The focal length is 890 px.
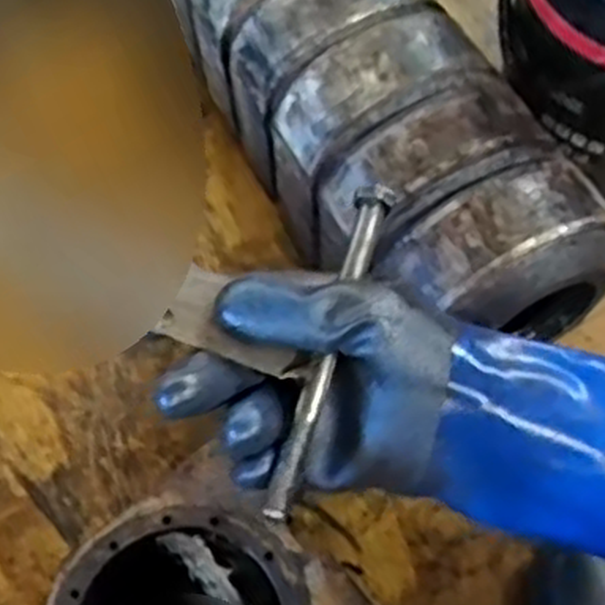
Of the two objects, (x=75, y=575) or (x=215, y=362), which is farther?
(x=75, y=575)

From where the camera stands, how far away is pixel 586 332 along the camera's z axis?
0.968m

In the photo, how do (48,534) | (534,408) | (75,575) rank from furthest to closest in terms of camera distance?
(48,534) > (75,575) > (534,408)

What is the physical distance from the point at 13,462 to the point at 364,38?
1.816ft

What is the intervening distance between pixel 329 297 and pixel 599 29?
610 millimetres

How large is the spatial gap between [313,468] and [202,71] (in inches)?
31.92

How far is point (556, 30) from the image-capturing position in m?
0.893

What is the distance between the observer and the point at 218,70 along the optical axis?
1035mm

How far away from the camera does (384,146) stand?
0.812 metres

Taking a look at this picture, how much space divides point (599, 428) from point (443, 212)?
17.64 inches

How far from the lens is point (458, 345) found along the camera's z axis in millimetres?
362

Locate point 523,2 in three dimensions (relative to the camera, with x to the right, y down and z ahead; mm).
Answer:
(233, -314, 935)

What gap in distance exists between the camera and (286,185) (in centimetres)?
96.2

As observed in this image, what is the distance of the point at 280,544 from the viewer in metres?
0.763

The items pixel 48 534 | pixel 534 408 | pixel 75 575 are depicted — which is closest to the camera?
pixel 534 408

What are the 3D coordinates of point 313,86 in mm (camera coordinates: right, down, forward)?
(11, -207, 856)

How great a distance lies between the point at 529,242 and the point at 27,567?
56.7cm

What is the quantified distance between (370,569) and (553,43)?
1.838ft

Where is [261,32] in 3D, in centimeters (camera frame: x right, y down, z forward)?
(-4.1, -27.3, 90.9)

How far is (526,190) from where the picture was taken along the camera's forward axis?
0.778 m

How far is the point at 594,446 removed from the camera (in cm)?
34.3

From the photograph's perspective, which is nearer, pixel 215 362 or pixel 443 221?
pixel 215 362
